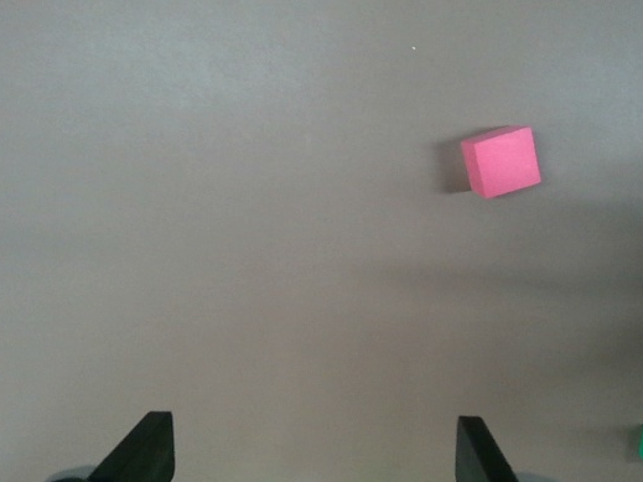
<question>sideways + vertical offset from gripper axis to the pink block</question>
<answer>Move the gripper 0.167 m right and 0.141 m up.</answer>
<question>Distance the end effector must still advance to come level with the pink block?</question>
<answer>Close to 0.340 m.</answer>
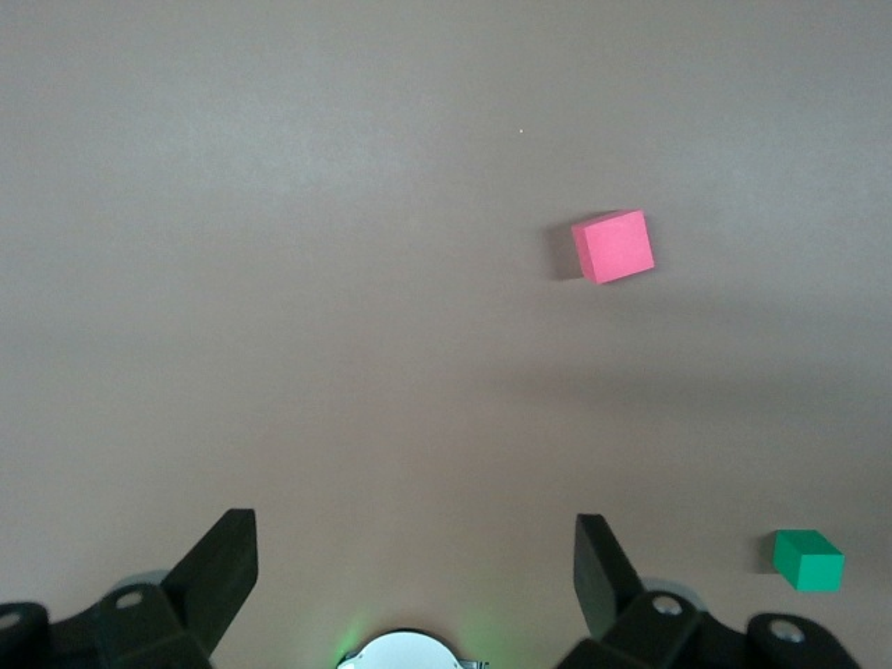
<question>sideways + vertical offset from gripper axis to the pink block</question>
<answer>Move the gripper 0.168 m right and 0.128 m up.</answer>
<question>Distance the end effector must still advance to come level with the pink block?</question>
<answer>Close to 0.382 m.</answer>
